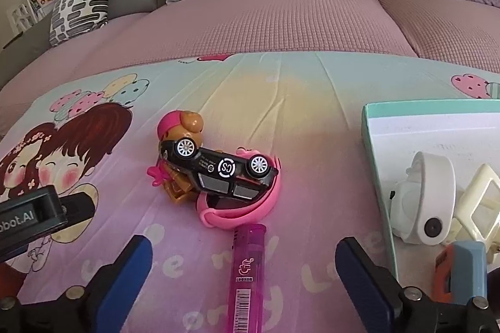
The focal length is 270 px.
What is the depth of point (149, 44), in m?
0.467
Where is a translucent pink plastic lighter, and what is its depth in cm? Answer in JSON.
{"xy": [245, 305], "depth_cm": 12.9}
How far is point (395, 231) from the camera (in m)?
0.131
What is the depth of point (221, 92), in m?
0.269
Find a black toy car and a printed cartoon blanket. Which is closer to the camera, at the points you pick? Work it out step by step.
Black toy car: pixel (216, 173), depth ~ 15.1 cm
Printed cartoon blanket: pixel (89, 136), depth ~ 27.6 cm
Depths: 15.1 < 27.6
Closer to the camera: black toy car
